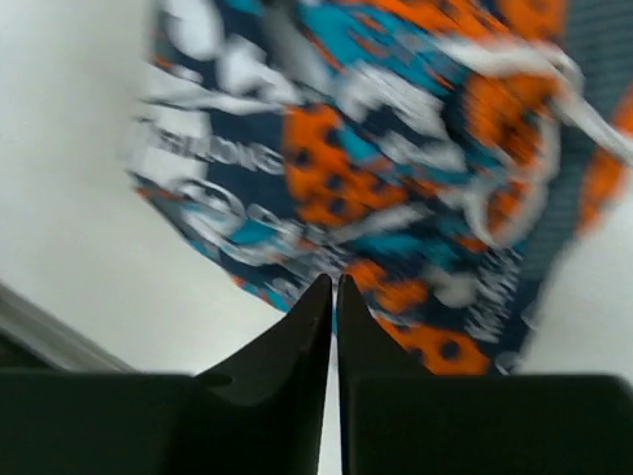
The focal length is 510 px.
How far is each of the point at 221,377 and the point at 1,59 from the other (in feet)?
1.342

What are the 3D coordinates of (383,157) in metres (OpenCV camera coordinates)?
(0.029, -0.035, 0.221)

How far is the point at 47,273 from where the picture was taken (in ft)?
1.434

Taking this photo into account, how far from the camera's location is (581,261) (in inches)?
9.81

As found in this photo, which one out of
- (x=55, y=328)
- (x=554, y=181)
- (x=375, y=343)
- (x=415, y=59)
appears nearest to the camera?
(x=375, y=343)

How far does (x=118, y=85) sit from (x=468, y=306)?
0.874ft

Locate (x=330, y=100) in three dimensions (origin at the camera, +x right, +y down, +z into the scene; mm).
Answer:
(6, -57, 212)

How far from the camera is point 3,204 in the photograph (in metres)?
0.437

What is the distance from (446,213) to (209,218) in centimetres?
12.3

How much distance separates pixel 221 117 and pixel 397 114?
8.7 centimetres

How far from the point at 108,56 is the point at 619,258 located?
333 mm

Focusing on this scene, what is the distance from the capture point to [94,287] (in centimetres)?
41.7

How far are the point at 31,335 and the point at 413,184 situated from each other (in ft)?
1.318

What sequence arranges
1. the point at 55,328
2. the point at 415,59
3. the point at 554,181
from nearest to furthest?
1. the point at 415,59
2. the point at 554,181
3. the point at 55,328

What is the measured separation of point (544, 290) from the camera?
0.260 m

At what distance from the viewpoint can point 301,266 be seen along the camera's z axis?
0.273 meters

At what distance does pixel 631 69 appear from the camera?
210 millimetres

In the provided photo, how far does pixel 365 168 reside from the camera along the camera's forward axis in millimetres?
229

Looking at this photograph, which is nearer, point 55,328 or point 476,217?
point 476,217

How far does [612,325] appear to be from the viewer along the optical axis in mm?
251

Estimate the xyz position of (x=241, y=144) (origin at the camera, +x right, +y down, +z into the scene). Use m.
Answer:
(-0.034, -0.043, 0.241)

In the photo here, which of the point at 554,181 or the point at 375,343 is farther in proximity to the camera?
the point at 554,181
